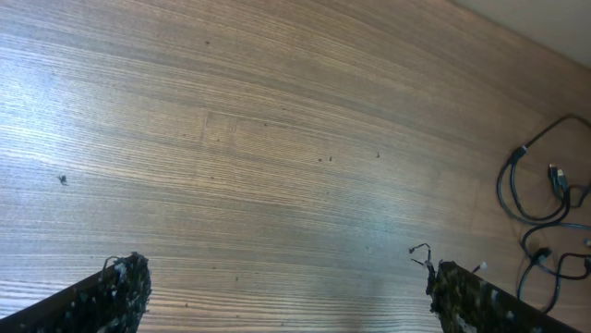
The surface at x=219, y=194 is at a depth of 38.1 cm.
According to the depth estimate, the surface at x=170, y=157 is 36.1 cm from the camera.
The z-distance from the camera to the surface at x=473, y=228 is 53.2 cm.
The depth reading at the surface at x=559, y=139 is 61.1 cm.
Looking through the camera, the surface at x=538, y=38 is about 57.2 cm away.
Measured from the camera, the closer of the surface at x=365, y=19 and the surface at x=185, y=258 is the surface at x=185, y=258.
